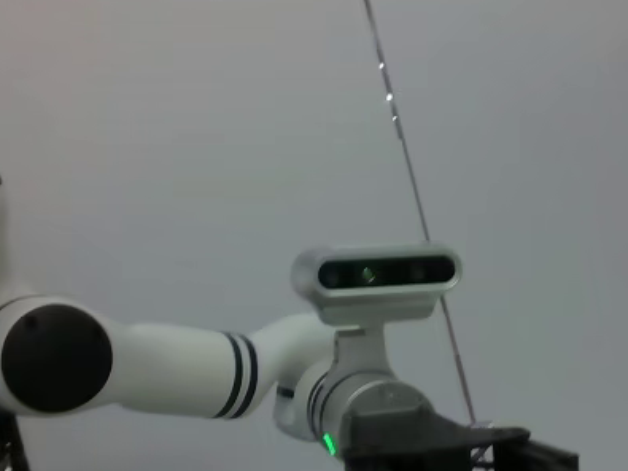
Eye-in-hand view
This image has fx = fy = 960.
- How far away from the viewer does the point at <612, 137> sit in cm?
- 88.3 cm
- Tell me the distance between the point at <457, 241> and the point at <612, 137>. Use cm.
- 17.3 cm
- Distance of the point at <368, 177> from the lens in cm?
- 88.9 cm
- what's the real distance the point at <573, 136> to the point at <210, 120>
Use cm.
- 33.3 cm
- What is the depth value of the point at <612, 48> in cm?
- 88.7 cm
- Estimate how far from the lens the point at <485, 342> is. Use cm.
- 87.9 cm
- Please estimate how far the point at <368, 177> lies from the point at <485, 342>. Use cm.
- 18.8 cm
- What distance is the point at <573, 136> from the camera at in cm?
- 88.4 cm
